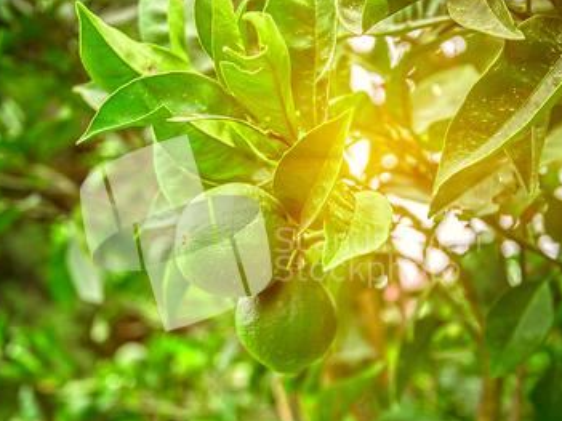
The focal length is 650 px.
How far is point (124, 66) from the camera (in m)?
0.282
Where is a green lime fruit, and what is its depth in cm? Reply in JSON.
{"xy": [232, 240], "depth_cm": 25.7}
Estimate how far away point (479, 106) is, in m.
0.240
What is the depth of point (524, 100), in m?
0.238
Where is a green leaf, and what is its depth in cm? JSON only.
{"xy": [516, 90], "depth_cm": 24.1}
